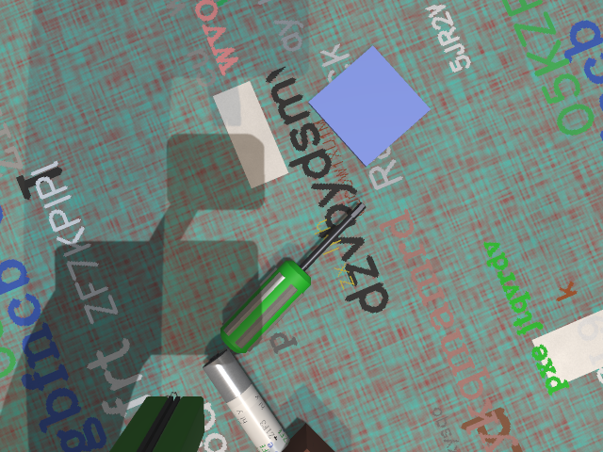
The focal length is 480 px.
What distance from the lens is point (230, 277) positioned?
296 millimetres

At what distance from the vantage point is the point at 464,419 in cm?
29.3

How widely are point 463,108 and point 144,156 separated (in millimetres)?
201

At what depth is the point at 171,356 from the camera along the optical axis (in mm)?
293

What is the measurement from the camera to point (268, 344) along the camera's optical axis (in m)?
0.29

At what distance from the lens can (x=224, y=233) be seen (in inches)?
11.68

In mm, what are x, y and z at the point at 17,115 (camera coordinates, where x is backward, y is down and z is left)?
(-299, -69, 177)

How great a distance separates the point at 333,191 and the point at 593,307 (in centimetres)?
17.5

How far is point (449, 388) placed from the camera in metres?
0.29

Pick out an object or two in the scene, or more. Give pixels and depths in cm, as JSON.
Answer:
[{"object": "tile", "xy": [368, 105], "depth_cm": 29.7}, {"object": "screwdriver", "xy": [275, 296], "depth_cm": 27.4}, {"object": "battery", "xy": [246, 403], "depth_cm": 27.5}]

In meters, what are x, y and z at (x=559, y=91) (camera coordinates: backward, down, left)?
(-0.301, -0.084, -0.162)

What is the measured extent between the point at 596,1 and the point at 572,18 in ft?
0.06

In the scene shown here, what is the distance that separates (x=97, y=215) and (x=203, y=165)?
0.07 m

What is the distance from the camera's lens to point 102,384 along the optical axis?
293 millimetres

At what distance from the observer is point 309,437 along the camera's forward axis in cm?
27.3
